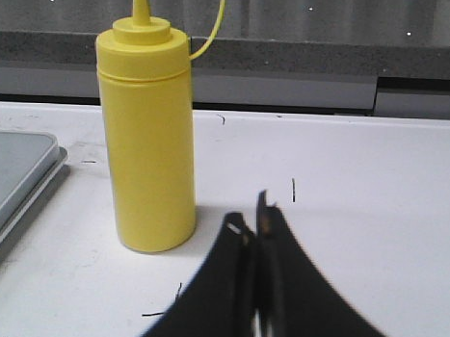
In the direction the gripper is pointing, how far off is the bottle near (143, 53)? Close to 19.6 cm.
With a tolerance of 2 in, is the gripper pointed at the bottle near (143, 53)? No.
